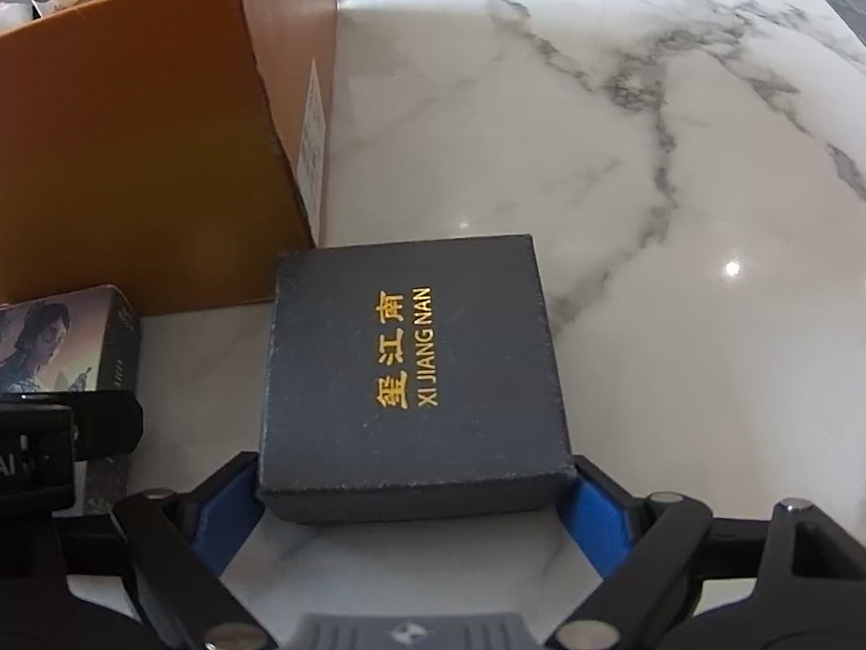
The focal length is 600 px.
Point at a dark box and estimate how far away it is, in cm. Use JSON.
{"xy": [412, 396], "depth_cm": 11.9}
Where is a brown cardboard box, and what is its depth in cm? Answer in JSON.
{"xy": [128, 139], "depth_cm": 13.1}
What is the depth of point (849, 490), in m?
0.147
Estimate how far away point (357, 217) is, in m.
0.216
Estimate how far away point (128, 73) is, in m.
0.116
